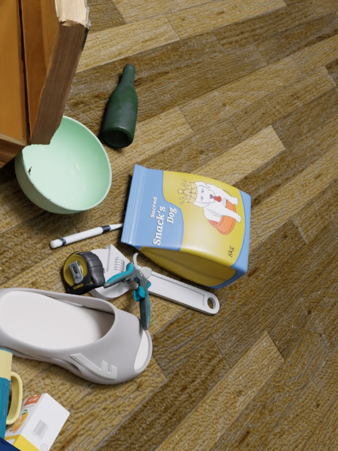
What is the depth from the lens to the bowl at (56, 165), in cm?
84.4
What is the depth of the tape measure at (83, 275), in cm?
81.5
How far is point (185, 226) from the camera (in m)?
0.895
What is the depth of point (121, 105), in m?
0.970
